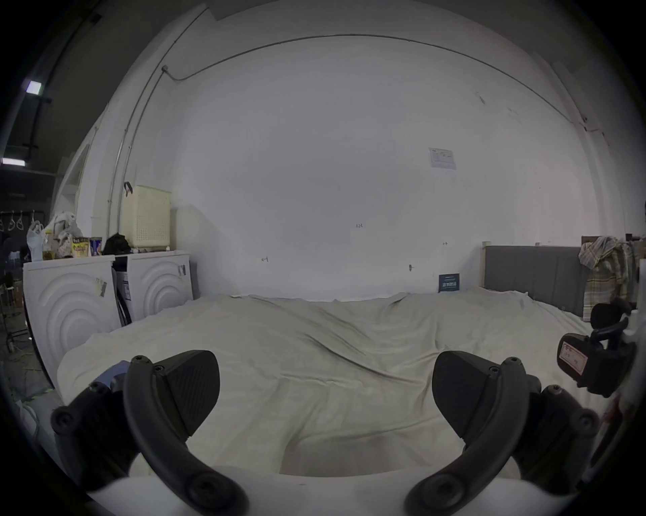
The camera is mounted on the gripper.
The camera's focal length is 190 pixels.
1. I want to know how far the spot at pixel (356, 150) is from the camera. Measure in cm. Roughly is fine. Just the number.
119
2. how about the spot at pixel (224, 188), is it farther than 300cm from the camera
no
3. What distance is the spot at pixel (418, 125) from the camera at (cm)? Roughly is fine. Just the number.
113
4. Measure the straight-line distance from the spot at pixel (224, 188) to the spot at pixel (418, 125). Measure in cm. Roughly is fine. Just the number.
158
